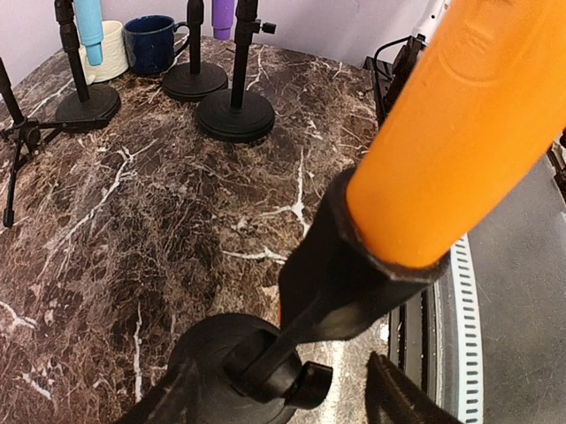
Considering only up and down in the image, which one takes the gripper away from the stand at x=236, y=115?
down
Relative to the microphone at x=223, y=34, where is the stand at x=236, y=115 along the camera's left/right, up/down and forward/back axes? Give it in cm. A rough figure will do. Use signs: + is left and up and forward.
-2, -12, 2
